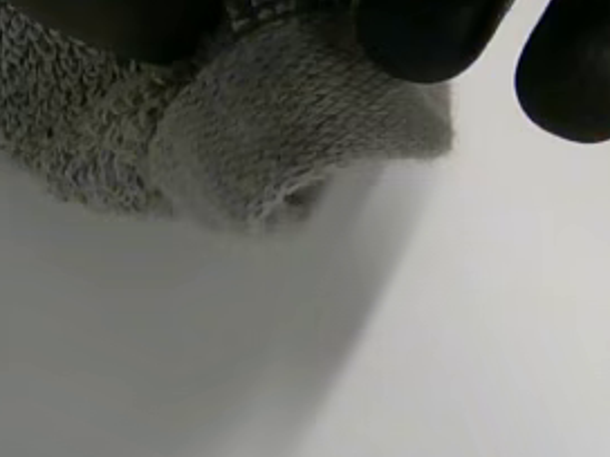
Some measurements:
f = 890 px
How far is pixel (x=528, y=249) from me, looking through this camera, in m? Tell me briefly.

From where the picture was taken, pixel (x=528, y=249) is about 0.236 meters away.

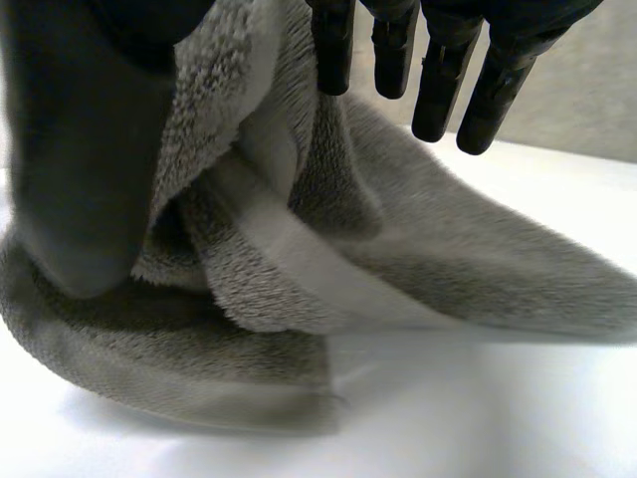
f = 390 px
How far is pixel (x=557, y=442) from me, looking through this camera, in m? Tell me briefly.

From where the picture was taken, pixel (x=557, y=442) is about 0.208 meters away.

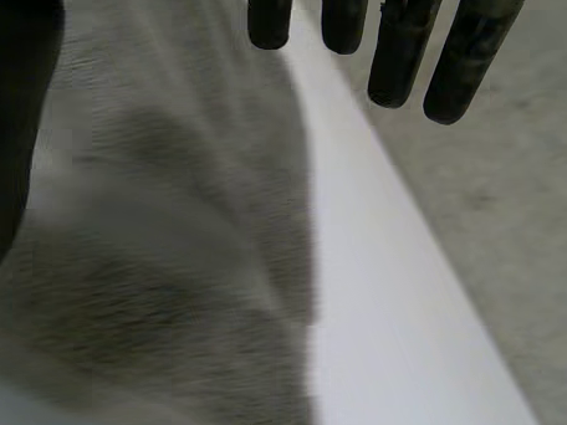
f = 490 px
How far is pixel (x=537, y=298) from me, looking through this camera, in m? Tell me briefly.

From where the picture was taken, pixel (x=537, y=298) is about 0.597 meters away.

